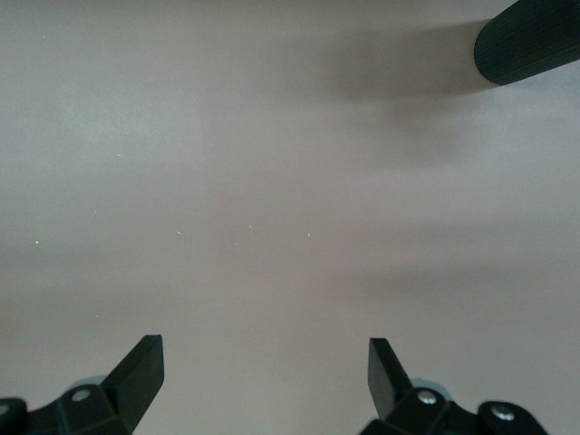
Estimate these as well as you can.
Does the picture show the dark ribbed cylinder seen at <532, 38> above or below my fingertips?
Above.
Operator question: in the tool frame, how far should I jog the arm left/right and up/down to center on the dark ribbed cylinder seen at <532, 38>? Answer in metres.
0.283 m to the right / 0.235 m up.
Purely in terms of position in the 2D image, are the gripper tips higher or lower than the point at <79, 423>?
Higher.
